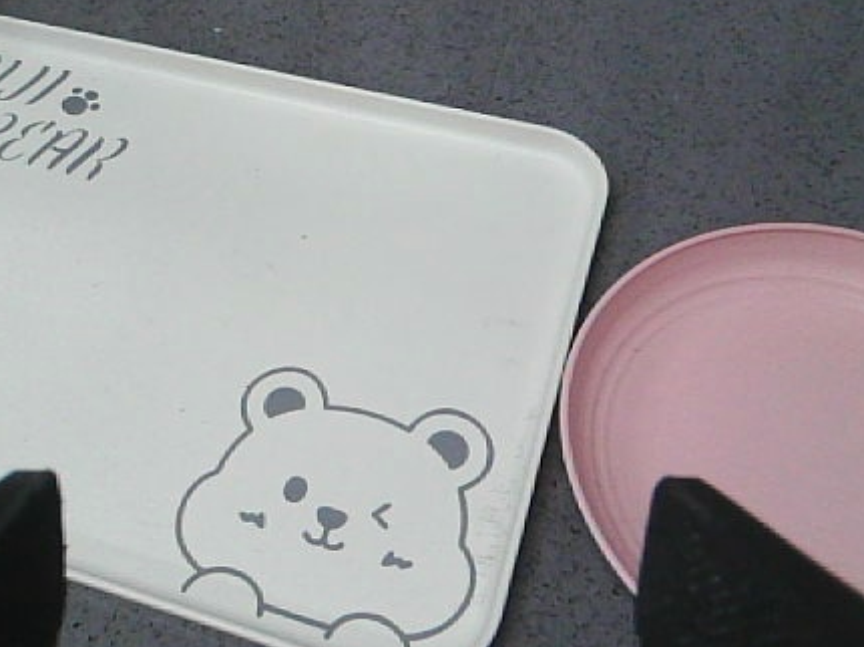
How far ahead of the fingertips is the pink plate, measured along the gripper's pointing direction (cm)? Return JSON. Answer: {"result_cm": 26.3}
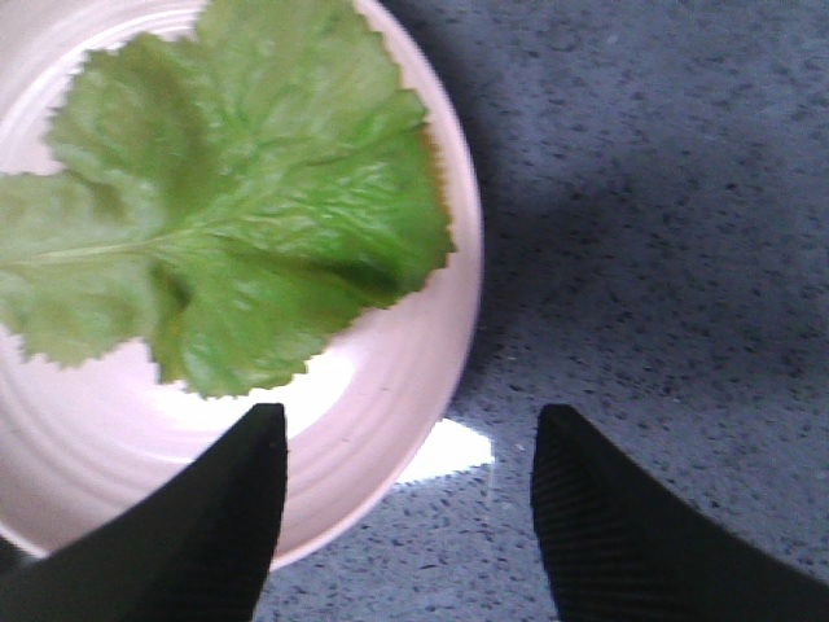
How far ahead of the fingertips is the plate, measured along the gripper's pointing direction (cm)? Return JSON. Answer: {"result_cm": 8.5}
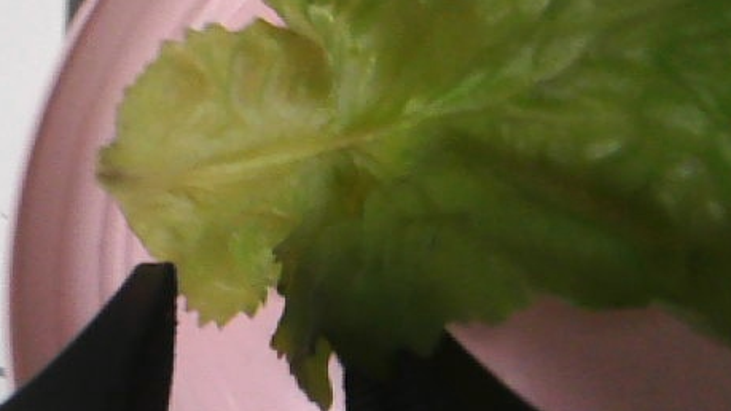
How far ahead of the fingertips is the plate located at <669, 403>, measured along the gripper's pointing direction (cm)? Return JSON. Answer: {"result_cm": 0.6}
